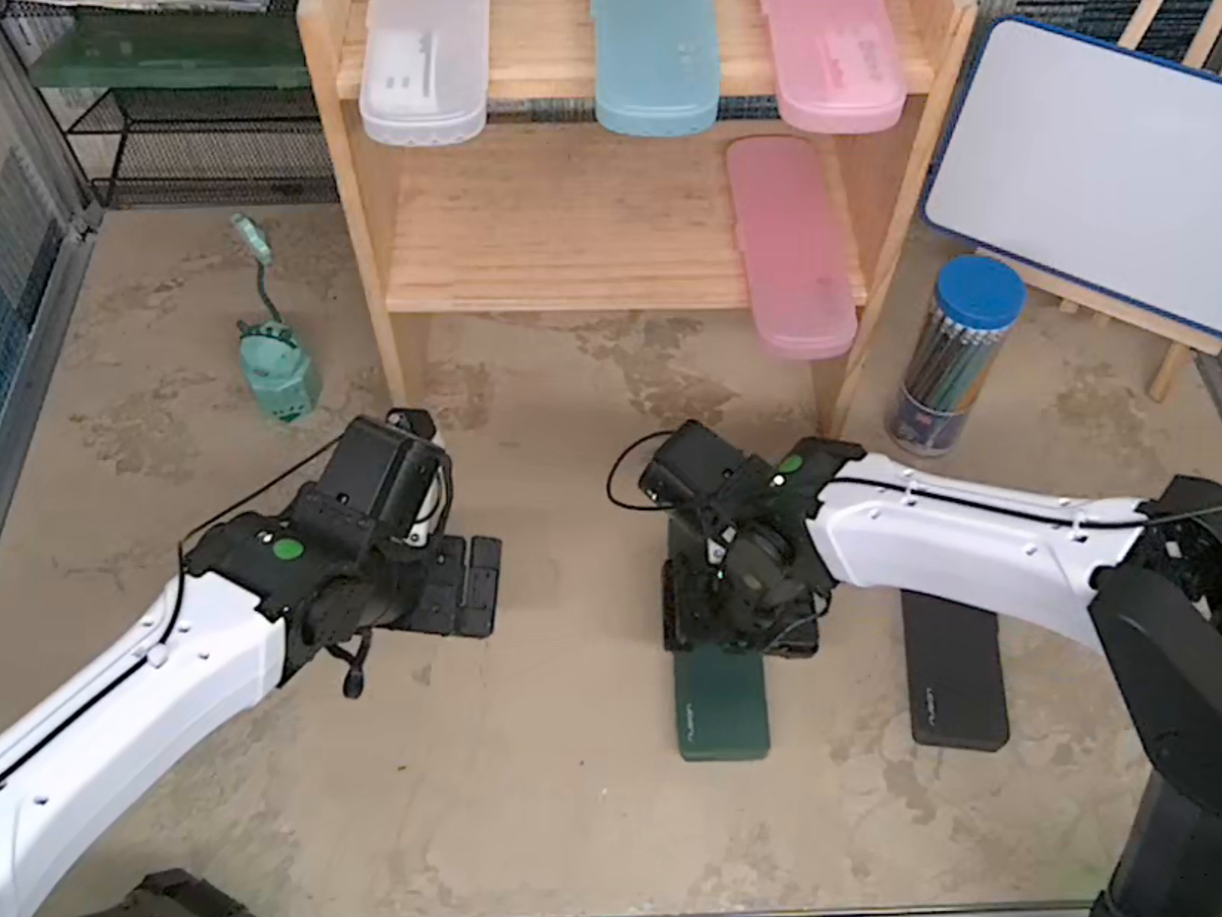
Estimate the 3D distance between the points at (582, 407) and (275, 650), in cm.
53.2
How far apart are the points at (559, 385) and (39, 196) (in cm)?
60.4
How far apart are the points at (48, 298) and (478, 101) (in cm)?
75.6
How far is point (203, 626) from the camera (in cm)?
54.1
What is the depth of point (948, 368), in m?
0.93
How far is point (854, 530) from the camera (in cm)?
61.6
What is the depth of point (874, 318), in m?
0.89
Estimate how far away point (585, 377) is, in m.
1.08
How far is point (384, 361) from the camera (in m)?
0.92
